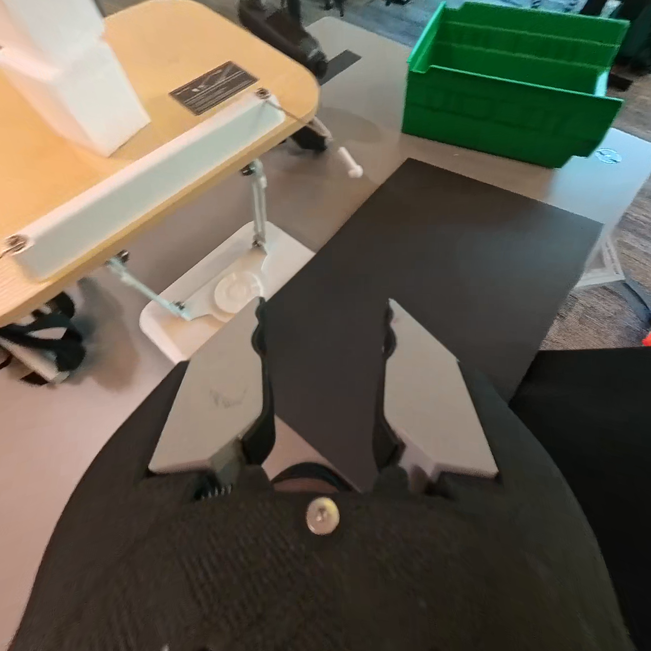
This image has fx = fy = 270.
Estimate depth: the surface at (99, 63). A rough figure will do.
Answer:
18 cm
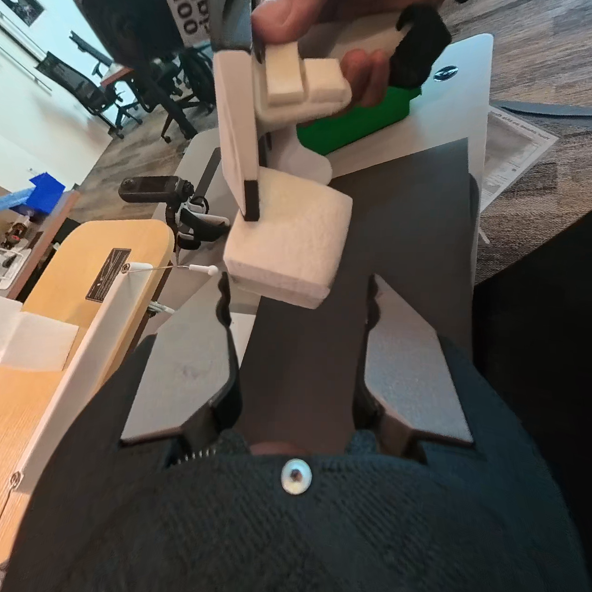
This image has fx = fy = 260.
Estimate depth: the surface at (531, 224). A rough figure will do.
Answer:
99 cm
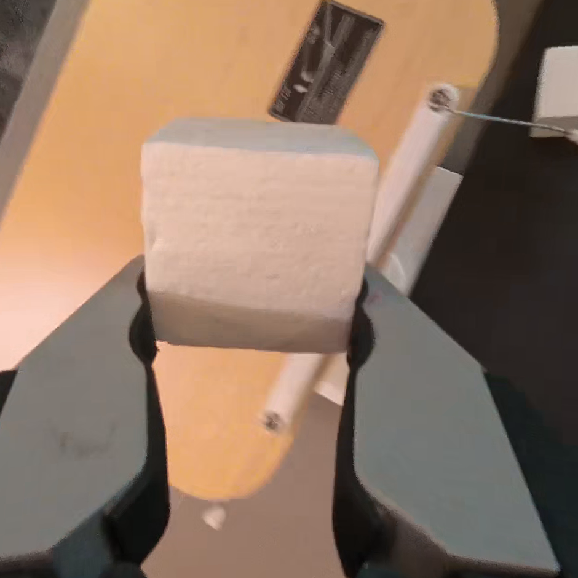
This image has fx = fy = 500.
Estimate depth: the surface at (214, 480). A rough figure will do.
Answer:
30 cm
